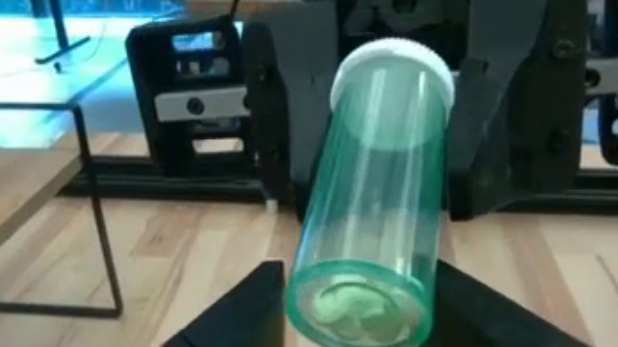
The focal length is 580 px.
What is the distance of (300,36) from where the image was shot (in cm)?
16.1

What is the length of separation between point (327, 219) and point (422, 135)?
0.082ft

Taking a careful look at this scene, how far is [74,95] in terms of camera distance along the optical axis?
3319 mm

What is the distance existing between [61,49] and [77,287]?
385.0 centimetres

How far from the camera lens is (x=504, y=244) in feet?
1.842

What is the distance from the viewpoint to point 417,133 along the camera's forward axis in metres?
0.105

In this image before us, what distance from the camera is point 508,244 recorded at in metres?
0.561

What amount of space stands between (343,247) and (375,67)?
0.041m

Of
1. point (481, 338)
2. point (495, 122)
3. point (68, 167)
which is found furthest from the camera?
point (68, 167)

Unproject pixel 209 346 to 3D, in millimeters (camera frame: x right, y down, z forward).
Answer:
(-12, 21, 70)

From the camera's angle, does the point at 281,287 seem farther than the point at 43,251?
No

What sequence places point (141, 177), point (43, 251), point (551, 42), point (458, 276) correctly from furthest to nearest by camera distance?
point (141, 177)
point (43, 251)
point (551, 42)
point (458, 276)

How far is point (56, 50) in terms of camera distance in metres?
3.889

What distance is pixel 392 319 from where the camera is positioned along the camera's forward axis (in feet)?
0.292

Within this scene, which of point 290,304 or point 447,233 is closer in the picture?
point 290,304

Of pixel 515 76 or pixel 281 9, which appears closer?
pixel 515 76

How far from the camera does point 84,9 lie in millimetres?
3981

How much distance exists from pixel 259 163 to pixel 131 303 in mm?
343

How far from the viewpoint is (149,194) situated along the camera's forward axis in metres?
0.648

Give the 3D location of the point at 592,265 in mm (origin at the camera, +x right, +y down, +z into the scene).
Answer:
(256, 83, 527)

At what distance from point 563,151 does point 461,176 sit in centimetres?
6.6

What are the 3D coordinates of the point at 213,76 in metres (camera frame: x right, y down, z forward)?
(-0.034, -0.034, 0.203)

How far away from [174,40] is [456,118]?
0.379 ft
